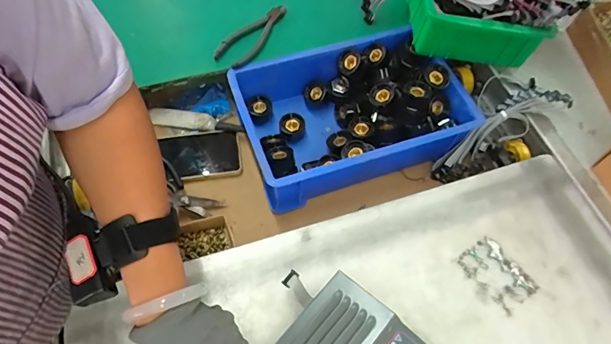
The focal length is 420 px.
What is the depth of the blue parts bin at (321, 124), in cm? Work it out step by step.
Edge pixels: (250, 147), (455, 75)
Actual span ~ 31.0 cm
Span in pixels = sqrt((455 - 250)**2 + (147 - 75)**2) = 217 px
Distance = focal length * actual span / span in pixels = 420 * 31.0 / 217 = 60.0 cm
